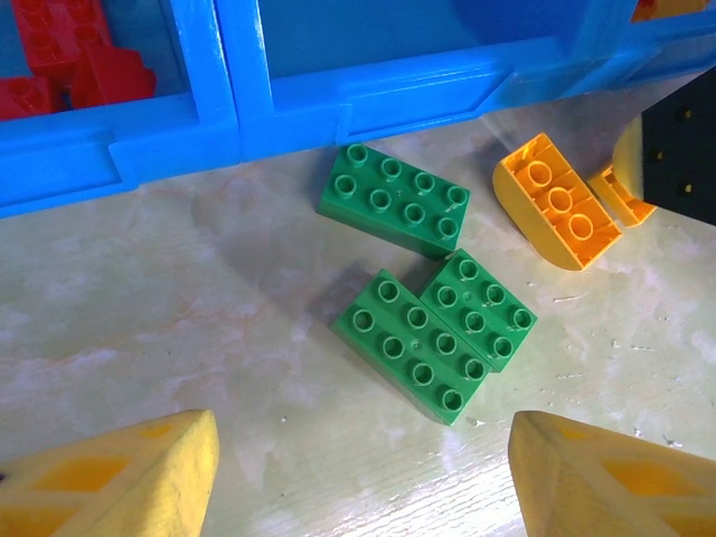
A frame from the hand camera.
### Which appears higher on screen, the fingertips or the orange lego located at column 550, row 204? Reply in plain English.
In the picture, the orange lego located at column 550, row 204 appears higher than the fingertips.

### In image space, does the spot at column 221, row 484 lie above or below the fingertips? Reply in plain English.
The spot at column 221, row 484 appears below the fingertips in the shot.

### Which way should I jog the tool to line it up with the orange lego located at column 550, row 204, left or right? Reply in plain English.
From what I can see, right.

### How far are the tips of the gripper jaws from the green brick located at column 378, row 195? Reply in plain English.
Something like 11.4 centimeters.

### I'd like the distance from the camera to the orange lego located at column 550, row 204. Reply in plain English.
About 20.9 centimeters.

